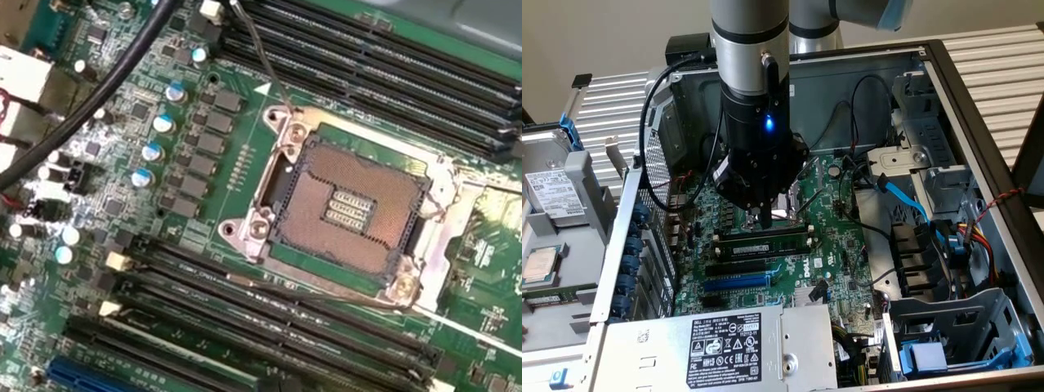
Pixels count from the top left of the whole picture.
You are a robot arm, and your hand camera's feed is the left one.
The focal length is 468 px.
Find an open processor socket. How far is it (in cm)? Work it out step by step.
Position in the image: (344, 206)
Edge pixels: (262, 178), (446, 246)
Size in the image = sqrt((446 - 262)^2 + (246 - 178)^2) = 196 px
True size: about 8.5 cm
Distance from the camera = focal length * true size / size in the image = 468 * 8.5 / 196 = 20.3 cm
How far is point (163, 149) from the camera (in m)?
0.21
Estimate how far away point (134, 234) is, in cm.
19.7
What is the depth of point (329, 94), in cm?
20.9
